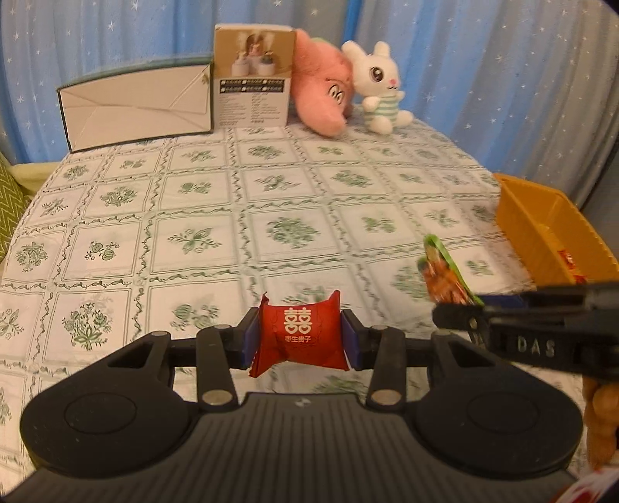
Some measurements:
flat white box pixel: (x=139, y=106)
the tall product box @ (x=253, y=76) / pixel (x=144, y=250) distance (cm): 34
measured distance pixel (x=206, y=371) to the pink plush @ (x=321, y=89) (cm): 50
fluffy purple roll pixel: not visible
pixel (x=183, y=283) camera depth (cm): 23
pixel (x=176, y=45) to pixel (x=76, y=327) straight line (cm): 76
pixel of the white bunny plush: (x=381, y=87)
